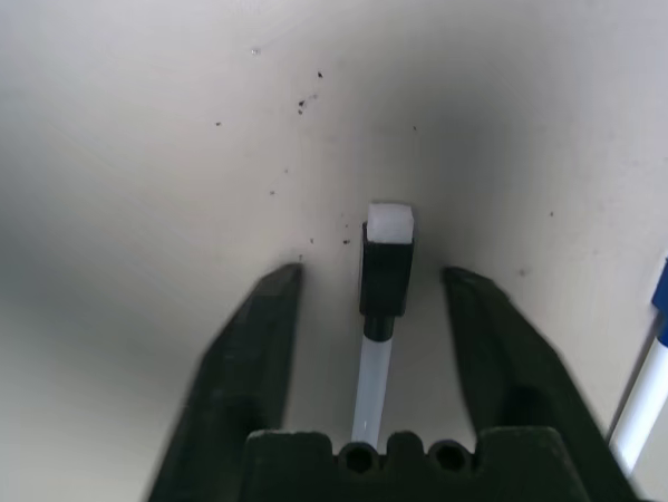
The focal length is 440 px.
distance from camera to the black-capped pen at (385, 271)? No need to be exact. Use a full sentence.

From the viewpoint of this photo, the black-capped pen at (385, 271) is 0.12 m away.

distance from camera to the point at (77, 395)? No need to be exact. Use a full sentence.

From the viewpoint of this photo, the point at (77, 395) is 0.15 m away.

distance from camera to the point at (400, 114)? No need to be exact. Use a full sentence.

From the viewpoint of this photo, the point at (400, 114) is 0.10 m away.

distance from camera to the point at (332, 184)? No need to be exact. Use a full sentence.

From the viewpoint of this photo, the point at (332, 184) is 0.11 m away.

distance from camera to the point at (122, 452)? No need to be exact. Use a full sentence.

From the viewpoint of this photo, the point at (122, 452) is 0.17 m away.

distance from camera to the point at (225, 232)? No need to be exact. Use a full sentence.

From the viewpoint of this photo, the point at (225, 232) is 0.12 m away.

